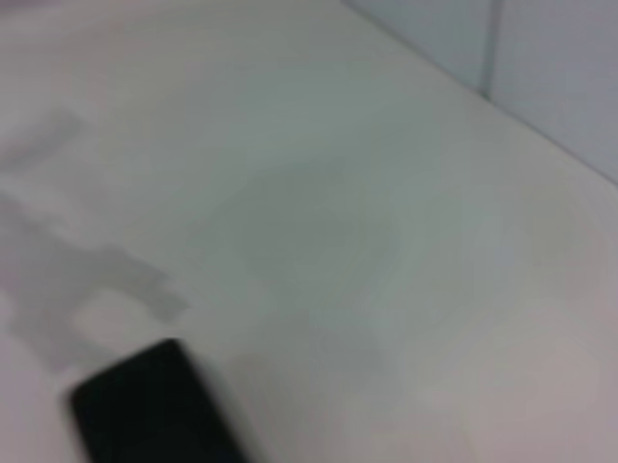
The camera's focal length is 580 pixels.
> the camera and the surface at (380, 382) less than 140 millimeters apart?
nope
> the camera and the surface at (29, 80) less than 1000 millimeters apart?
yep
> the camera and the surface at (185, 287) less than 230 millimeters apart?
nope
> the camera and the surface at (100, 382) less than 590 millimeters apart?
yep
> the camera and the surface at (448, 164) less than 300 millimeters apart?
nope
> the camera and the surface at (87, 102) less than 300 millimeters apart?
nope
